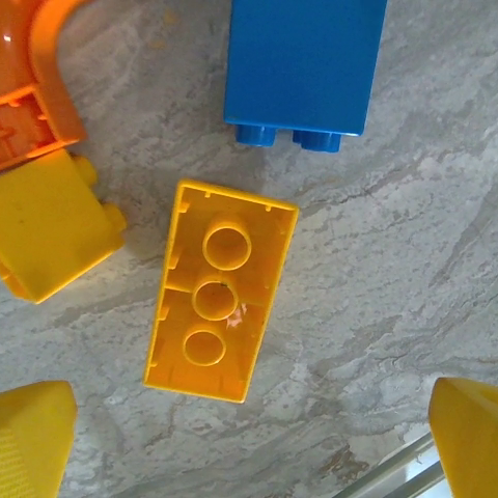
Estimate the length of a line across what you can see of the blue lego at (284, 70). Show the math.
Actual size ≈ 3.1 cm
Edge pixels: (228, 66), (372, 77)
Size in pixels = √((372 - 228)² + (77 - 66)²) = 144 px
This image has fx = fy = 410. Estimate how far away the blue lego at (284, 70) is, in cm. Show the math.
Distance from the camera = focal length · actual size / size in pixels = 410 · 3.1 / 144 = 8.8 cm
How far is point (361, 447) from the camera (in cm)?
16.3
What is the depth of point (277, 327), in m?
0.14
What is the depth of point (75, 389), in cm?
15.0
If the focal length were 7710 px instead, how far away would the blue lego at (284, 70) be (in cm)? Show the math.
Distance from the camera = focal length · actual size / size in pixels = 7710 · 3.1 / 144 = 166.0 cm
